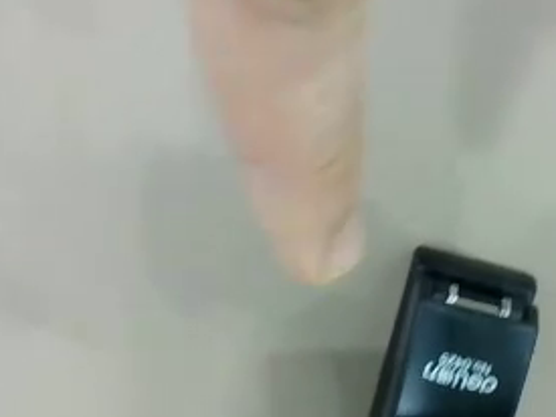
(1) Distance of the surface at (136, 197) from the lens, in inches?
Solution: 7.8 in
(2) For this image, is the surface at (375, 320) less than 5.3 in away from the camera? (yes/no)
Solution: No
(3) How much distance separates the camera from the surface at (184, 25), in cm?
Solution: 18.4 cm
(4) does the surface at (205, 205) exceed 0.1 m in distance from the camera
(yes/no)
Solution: Yes
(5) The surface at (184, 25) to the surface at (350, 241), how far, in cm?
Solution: 6.9 cm
